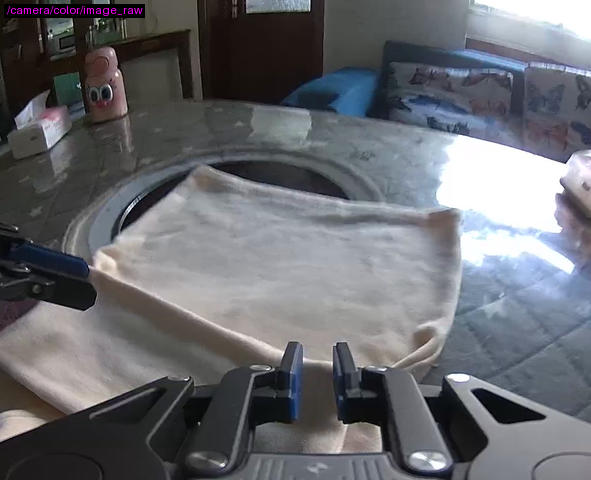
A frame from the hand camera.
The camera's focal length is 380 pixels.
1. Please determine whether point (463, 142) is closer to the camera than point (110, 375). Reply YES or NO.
NO
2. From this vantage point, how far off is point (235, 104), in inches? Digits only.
27
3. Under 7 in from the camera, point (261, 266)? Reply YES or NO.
NO
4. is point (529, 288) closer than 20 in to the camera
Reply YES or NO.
YES
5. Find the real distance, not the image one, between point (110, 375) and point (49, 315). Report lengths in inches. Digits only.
3
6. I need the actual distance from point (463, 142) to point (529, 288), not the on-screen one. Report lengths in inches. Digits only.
13
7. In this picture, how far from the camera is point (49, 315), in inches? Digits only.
8
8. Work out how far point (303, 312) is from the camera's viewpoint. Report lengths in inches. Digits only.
9
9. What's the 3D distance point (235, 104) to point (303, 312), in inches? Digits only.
22
